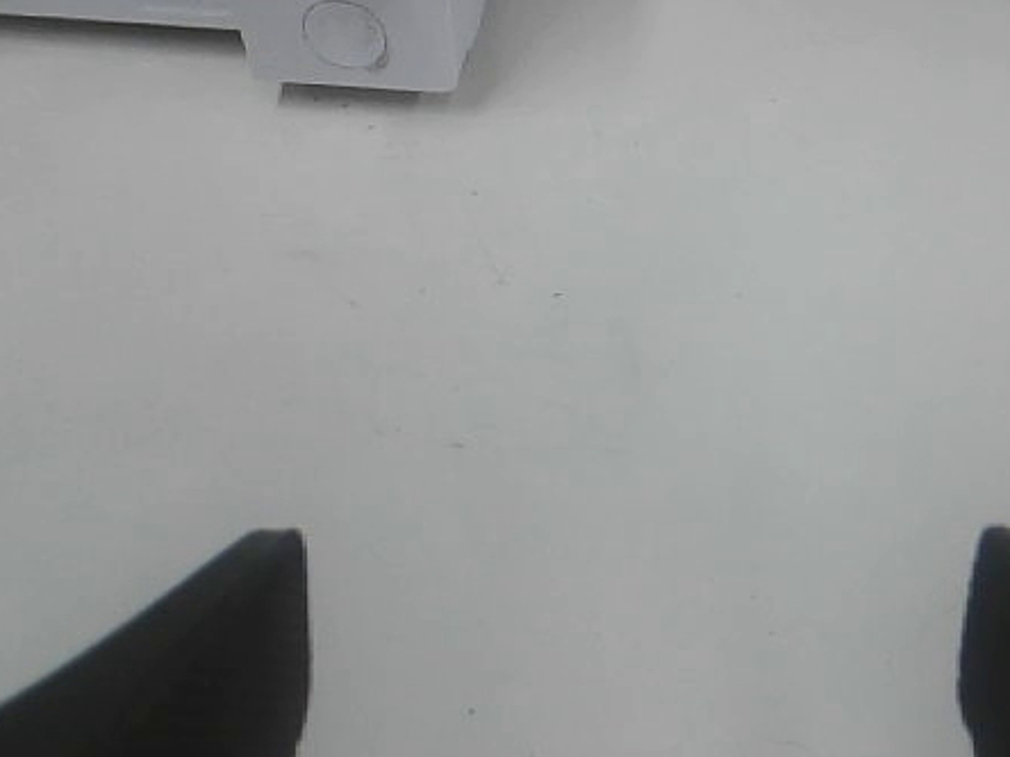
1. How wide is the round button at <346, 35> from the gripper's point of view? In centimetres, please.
about 3.4 centimetres
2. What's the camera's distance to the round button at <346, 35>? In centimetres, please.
about 49.5 centimetres
